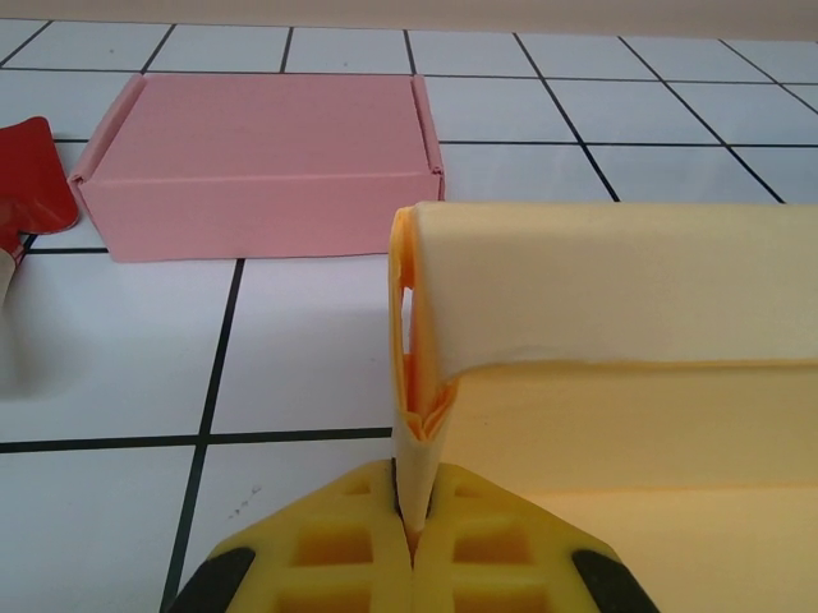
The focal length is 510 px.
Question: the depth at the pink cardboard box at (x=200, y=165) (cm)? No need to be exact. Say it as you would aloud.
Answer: twenty-one centimetres

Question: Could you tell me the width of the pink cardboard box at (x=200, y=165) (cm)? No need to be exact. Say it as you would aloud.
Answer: fifteen centimetres

